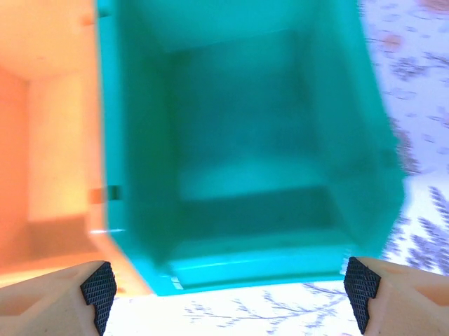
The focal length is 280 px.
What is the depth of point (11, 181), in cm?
20.1
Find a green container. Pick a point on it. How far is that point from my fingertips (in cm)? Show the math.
Where the fingertips would meet: pixel (230, 271), depth: about 9.3 cm
Green container: pixel (255, 173), depth: about 18.8 cm
Ahead = object depth - fingertip depth = 18.8 - 9.3 = 9.5 cm
Right of the fingertips: about 1.8 cm
Down from the fingertips: about -3.2 cm
Distance = sqrt(ahead^2 + right^2 + down^2) = sqrt(9.5^2 + 1.8^2 + (-3.2)^2) = 10.2 cm
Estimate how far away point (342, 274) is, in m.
0.14
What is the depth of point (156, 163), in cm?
16.1
